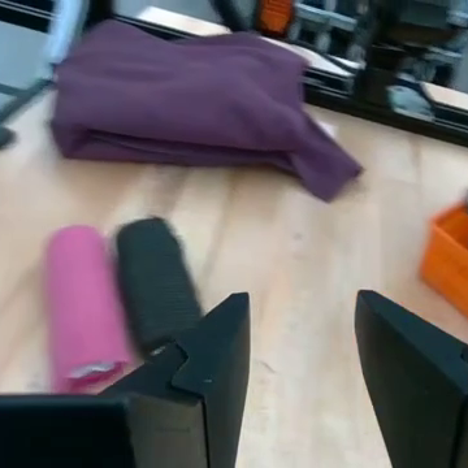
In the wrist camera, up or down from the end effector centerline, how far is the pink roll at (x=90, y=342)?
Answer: 3.0 inches down
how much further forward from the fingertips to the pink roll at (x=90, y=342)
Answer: 3.8 inches
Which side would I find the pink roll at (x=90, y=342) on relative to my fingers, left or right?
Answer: left
